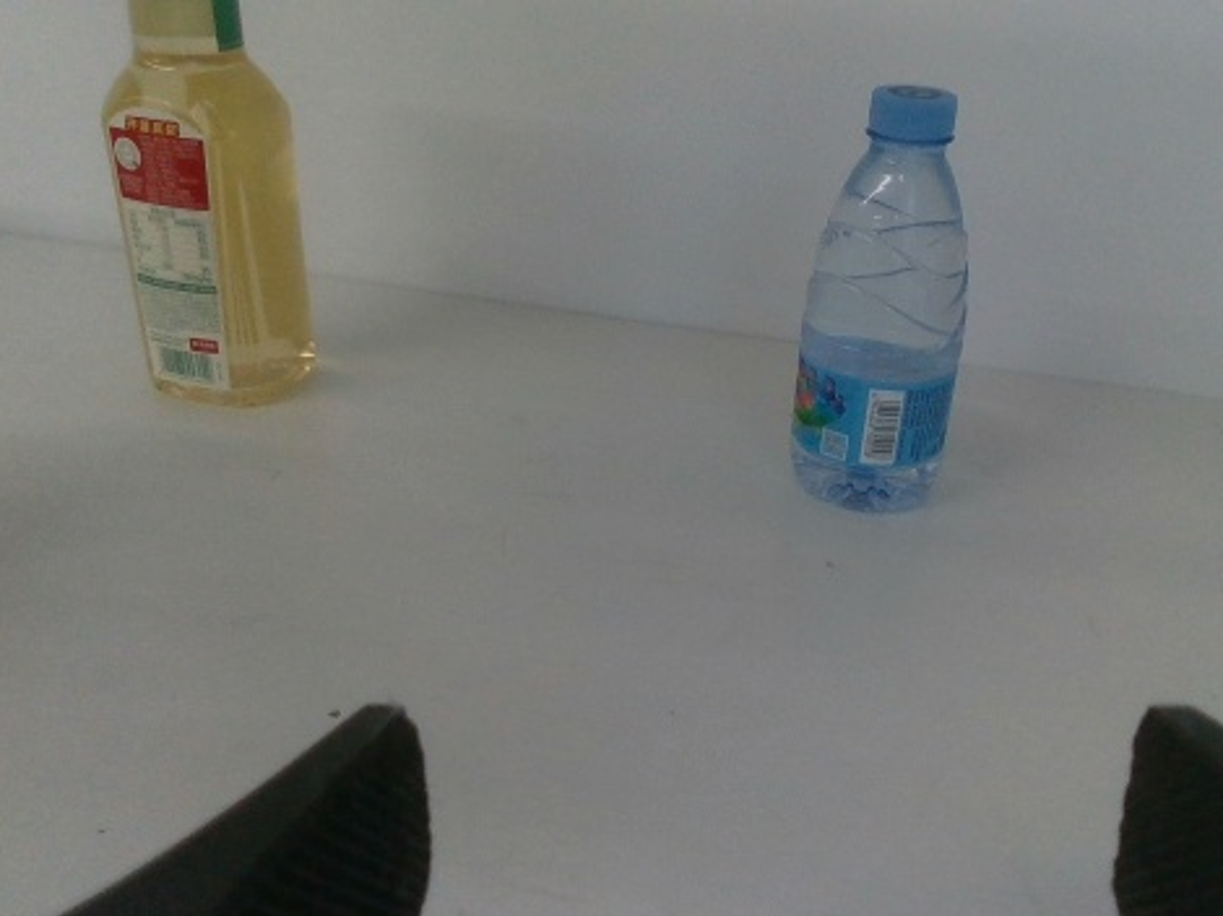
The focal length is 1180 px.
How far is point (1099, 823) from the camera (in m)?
0.348
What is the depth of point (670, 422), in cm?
56.1
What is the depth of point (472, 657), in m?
0.395
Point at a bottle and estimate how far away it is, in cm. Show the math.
Position in the image: (891, 269)
Opposite edges: (860, 508), (913, 87)
Size in pixels = sqrt((913 - 860)^2 + (508 - 87)^2) = 424 px
Real size ≈ 16.7 cm
Distance = focal length * real size / size in pixels = 1180 * 16.7 / 424 = 46.5 cm
